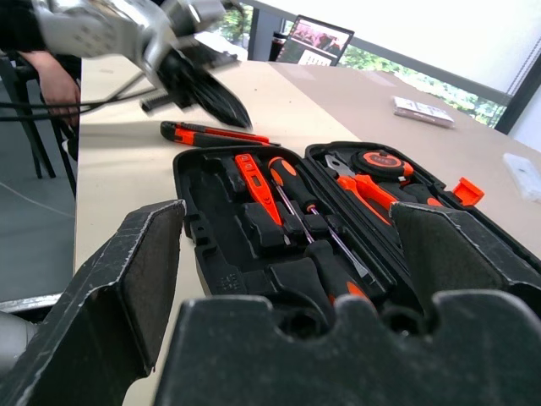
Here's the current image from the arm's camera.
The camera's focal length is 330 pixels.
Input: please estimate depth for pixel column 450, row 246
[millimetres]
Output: I'd estimate 71 millimetres.
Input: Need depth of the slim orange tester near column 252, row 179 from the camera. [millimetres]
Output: The slim orange tester near column 252, row 179 sits about 325 millimetres away.
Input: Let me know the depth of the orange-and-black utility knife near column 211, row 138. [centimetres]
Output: 38.6 centimetres or so.
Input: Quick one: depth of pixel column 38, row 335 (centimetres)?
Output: Roughly 5.4 centimetres from the viewpoint.
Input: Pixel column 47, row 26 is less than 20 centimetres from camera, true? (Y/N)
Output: N.
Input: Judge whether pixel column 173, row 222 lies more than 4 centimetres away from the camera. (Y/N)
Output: Y.
